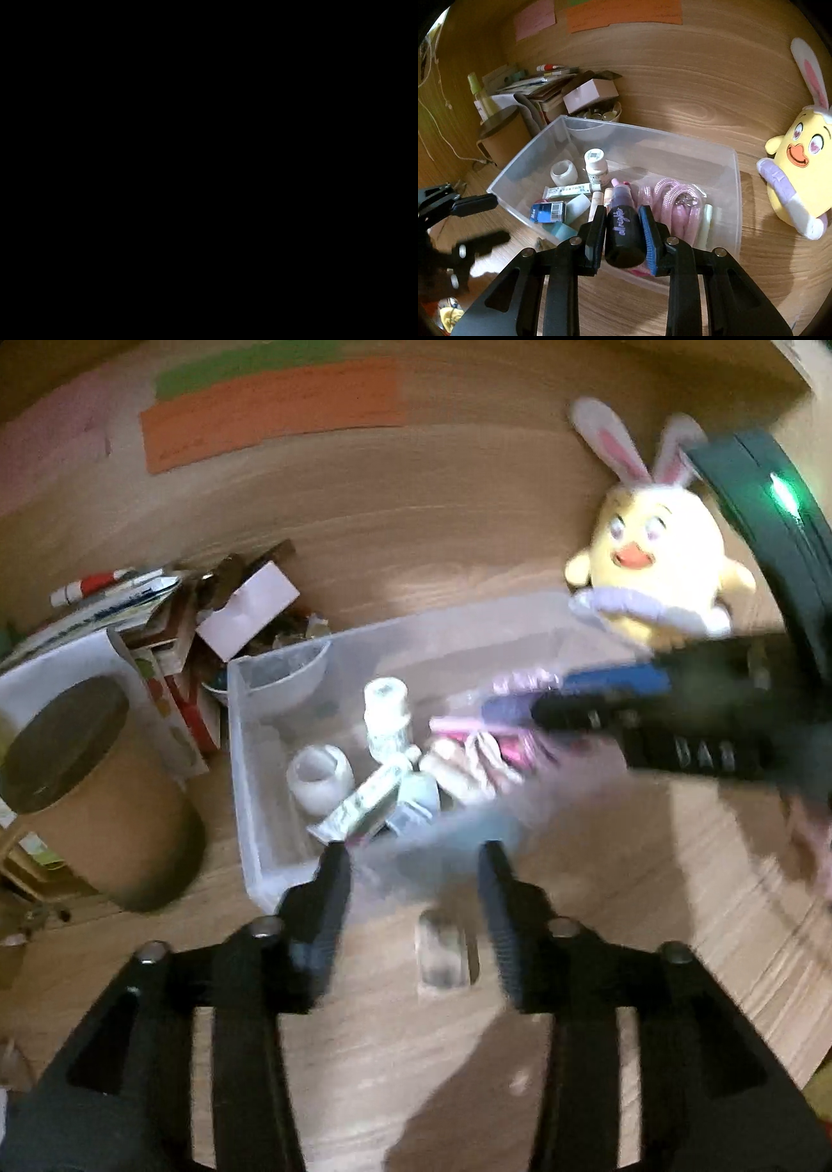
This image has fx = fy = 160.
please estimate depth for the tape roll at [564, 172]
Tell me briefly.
Its depth is about 23.0 centimetres.

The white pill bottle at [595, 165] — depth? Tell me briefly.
About 19.3 centimetres.

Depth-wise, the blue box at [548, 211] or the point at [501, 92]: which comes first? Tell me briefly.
Pretty sure it's the blue box at [548, 211].

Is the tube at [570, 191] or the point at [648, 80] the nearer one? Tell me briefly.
The tube at [570, 191], it seems.

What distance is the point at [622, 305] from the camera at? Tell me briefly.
Its depth is about 12.3 centimetres.

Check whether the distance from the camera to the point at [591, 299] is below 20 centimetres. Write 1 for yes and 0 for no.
1

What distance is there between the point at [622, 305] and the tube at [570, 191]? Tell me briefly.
Estimated: 15.8 centimetres.

